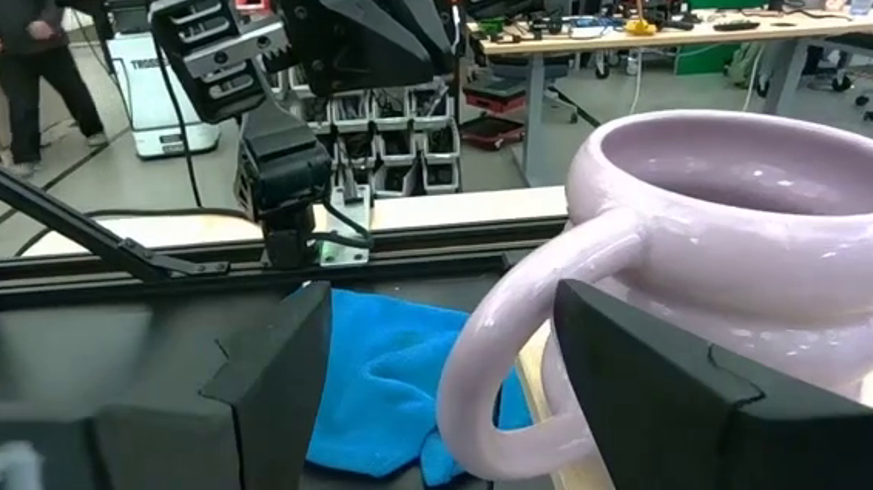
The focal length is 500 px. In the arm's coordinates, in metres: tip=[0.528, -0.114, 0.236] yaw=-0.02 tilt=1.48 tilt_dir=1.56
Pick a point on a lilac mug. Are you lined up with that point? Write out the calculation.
Lilac mug: at (753, 221)
Where the gripper would land if lowered vertically: (445, 374)
Gap right in the image: about 0.068 m
Gap up in the image: about 0.004 m
Image right, in the arm's axes = (cos(yaw), sin(yaw)) = (cos(-0.02), sin(-0.02)) = (1.000, -0.020)
Image up, in the arm's axes = (-sin(yaw), cos(yaw)) = (0.020, 1.000)
Move = gap right * image right + gap up * image up = 0.068 * (1.000, -0.020) + 0.004 * (0.020, 1.000) = (0.068, 0.003) m
Target = tip + move = (0.528, -0.114) + (0.068, 0.003) = (0.596, -0.111) m
Distance to move = sqrt(0.068^2 + 0.003^2) = 0.068 m
Lined up (within 0.02 m)? 0.068 >= 0.02, so no
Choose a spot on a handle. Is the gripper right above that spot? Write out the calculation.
Handle: at (599, 248)
Where the gripper would land if lowered vertically: (445, 374)
Gap right in the image: about 0.036 m
Gap up in the image: about 0.006 m
Image right, in the arm's axes = (cos(yaw), sin(yaw)) = (cos(-0.02), sin(-0.02)) = (1.000, -0.020)
Image up, in the arm's axes = (-sin(yaw), cos(yaw)) = (0.020, 1.000)
Move = gap right * image right + gap up * image up = 0.036 * (1.000, -0.020) + 0.006 * (0.020, 1.000) = (0.036, 0.005) m
Target = tip + move = (0.528, -0.114) + (0.036, 0.005) = (0.564, -0.109) m
Distance to move = sqrt(0.036^2 + 0.005^2) = 0.036 m
Lined up (within 0.02 m)? 0.036 >= 0.02, so no
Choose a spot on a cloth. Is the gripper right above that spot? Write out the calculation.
Cloth: at (394, 336)
Where the gripper would land if lowered vertically: (445, 374)
Gap right in the image: about -0.027 m
Gap up in the image: about 0.236 m
Image right, in the arm's axes = (cos(yaw), sin(yaw)) = (cos(-0.02), sin(-0.02)) = (1.000, -0.020)
Image up, in the arm's axes = (-sin(yaw), cos(yaw)) = (0.020, 1.000)
Move = gap right * image right + gap up * image up = -0.027 * (1.000, -0.020) + 0.236 * (0.020, 1.000) = (-0.022, 0.237) m
Target = tip + move = (0.528, -0.114) + (-0.022, 0.237) = (0.506, 0.123) m
Distance to move = sqrt((-0.022)^2 + 0.237^2) = 0.238 m
Lined up (within 0.02 m)? 0.238 >= 0.02, so no
